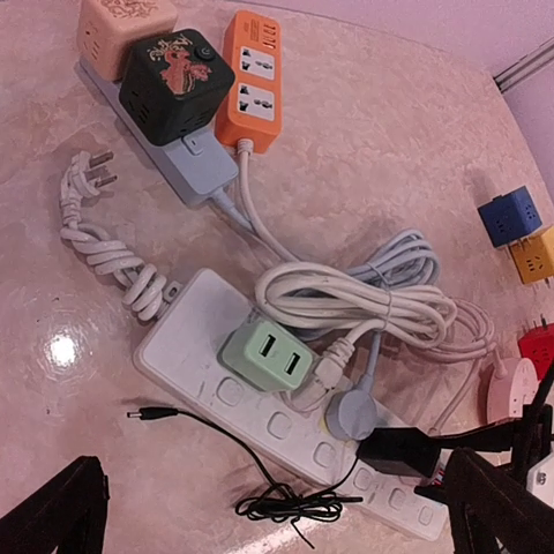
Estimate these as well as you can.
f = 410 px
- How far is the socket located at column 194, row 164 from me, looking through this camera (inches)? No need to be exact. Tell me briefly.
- Somewhere near 11 in.
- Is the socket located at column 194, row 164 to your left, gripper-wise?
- Yes
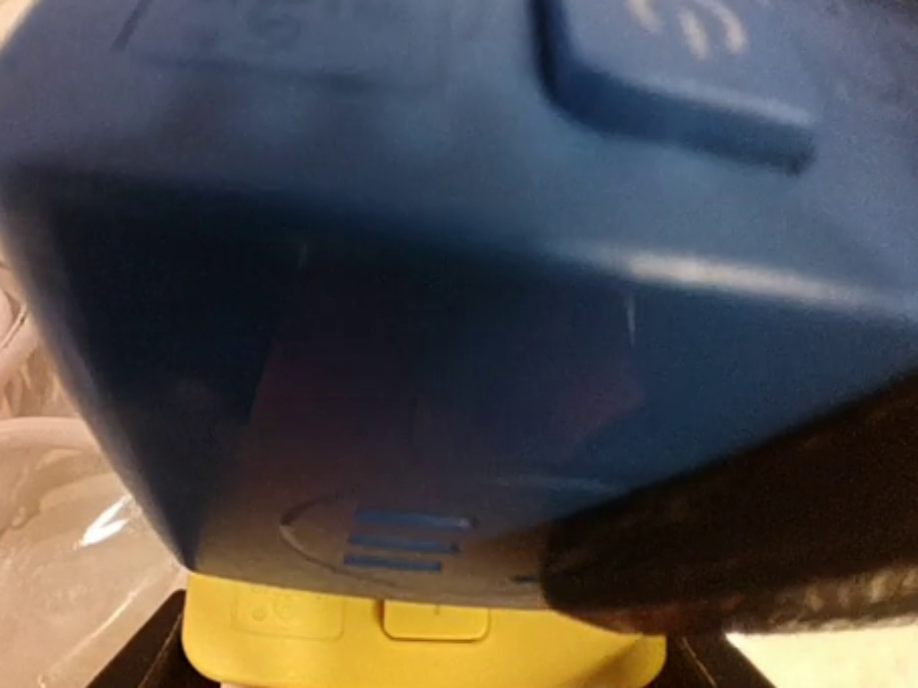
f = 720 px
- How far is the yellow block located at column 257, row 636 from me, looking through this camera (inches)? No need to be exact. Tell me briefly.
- Somewhere near 3 in.
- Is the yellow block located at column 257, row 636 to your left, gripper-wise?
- Yes
